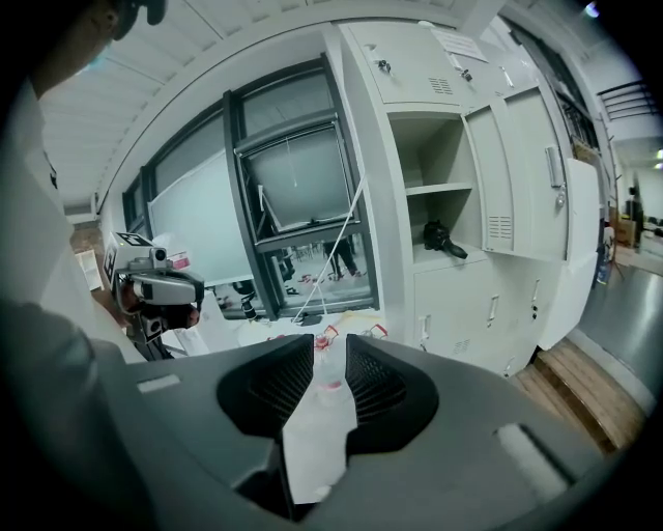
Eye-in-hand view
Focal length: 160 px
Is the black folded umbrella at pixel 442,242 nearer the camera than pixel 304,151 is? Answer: Yes.
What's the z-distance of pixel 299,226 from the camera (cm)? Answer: 138.2cm.
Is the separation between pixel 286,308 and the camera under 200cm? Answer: Yes.
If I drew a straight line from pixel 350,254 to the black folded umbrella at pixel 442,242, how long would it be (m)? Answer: 0.907m.
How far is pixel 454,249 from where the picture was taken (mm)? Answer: 351mm.
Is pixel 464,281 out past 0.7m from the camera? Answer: No.
